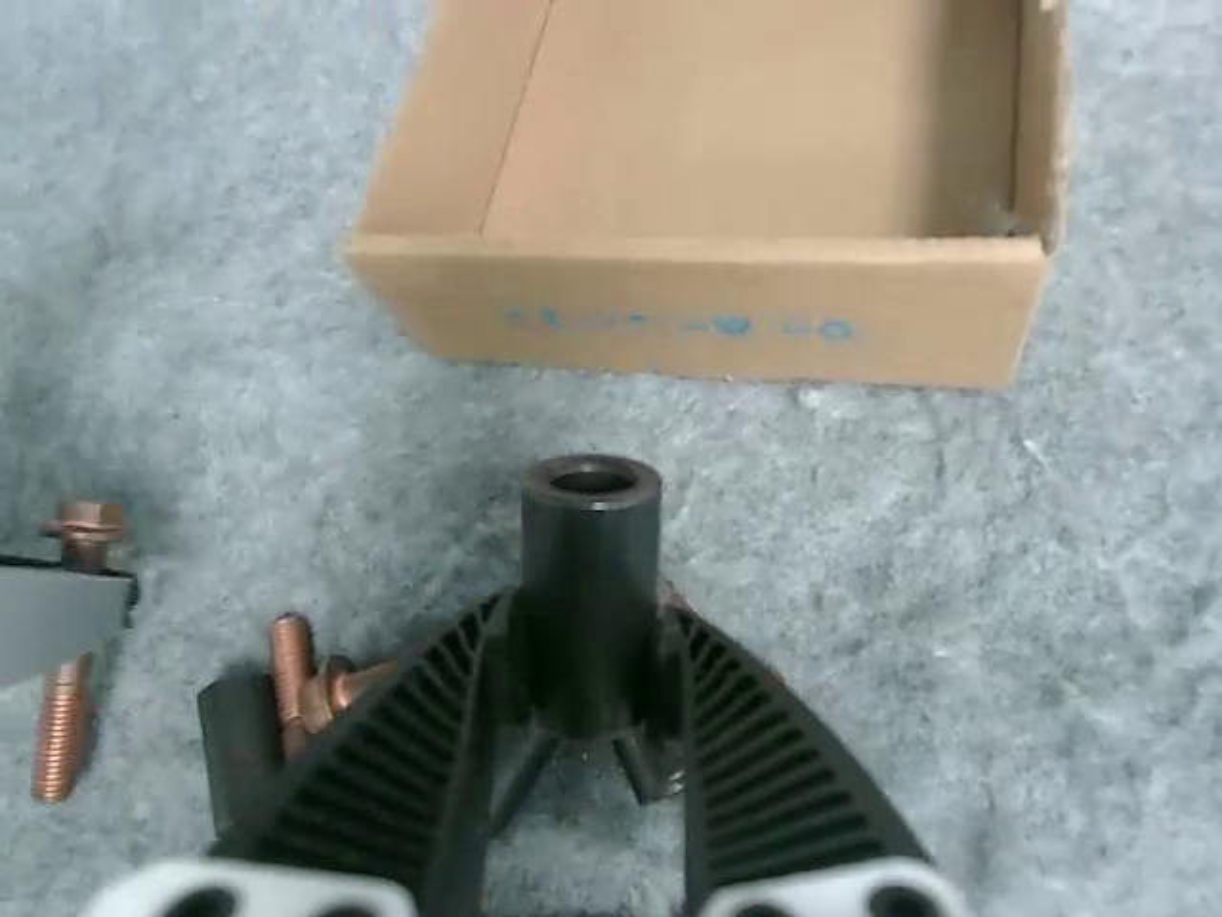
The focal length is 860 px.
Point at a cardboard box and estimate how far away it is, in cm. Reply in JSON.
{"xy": [760, 190], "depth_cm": 23.8}
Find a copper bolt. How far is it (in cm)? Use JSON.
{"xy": [86, 526], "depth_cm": 20.7}
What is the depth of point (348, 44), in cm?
31.5
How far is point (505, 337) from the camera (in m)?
0.220
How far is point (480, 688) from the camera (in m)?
0.109
